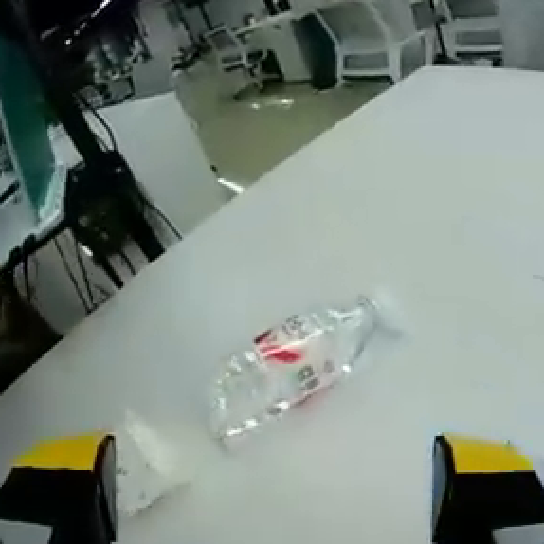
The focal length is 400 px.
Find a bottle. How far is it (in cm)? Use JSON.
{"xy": [302, 357], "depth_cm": 27.6}
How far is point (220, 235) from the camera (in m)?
0.55
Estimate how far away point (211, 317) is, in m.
0.43
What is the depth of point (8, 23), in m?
0.40
